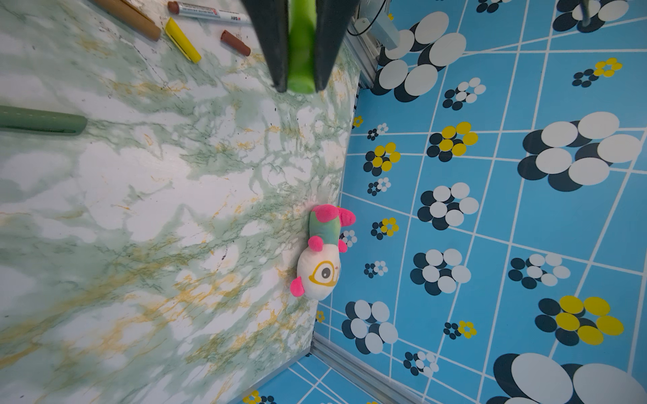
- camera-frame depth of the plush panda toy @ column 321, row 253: 45.7cm
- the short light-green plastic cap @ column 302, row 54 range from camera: 8.3cm
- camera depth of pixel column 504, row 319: 44.1cm
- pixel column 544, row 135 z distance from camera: 43.5cm
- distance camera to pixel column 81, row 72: 19.7cm
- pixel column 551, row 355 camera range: 40.0cm
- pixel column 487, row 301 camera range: 45.9cm
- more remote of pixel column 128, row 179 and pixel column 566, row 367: pixel column 566, row 367
